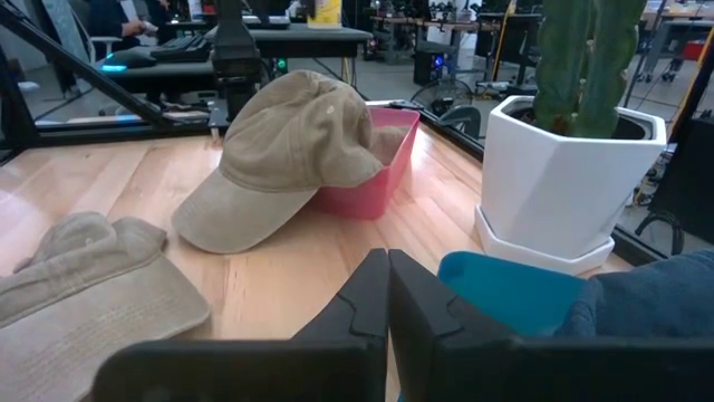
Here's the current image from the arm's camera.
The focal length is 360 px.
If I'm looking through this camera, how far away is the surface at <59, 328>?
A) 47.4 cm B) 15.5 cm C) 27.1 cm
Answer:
C
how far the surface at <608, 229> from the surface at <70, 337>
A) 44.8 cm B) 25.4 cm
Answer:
A
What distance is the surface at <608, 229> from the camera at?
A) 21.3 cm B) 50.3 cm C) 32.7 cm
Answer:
C
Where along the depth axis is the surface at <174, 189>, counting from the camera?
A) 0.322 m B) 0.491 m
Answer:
B
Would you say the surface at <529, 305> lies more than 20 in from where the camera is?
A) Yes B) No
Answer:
B
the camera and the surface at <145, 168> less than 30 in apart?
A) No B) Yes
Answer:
B
